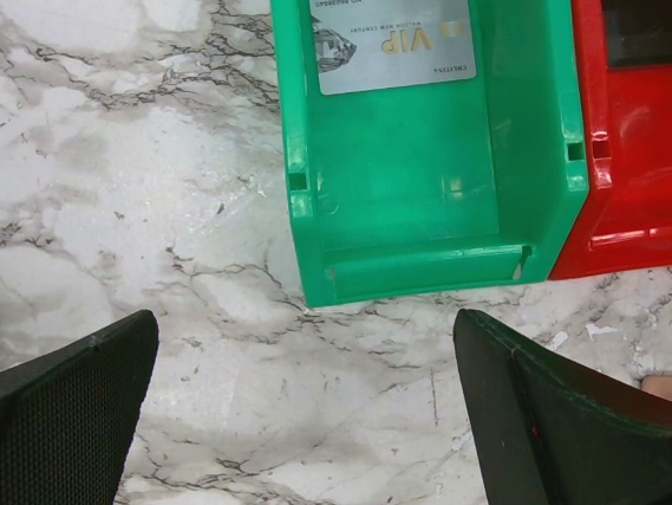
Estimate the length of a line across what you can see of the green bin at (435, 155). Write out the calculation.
True size ~ 11.9 cm
Edge pixels: (285, 137), (580, 111)
Size in the image = sqrt((580 - 285)**2 + (137 - 111)**2) = 296 px
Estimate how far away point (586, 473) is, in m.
0.076
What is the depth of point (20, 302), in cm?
27.9
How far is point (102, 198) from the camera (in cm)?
27.9
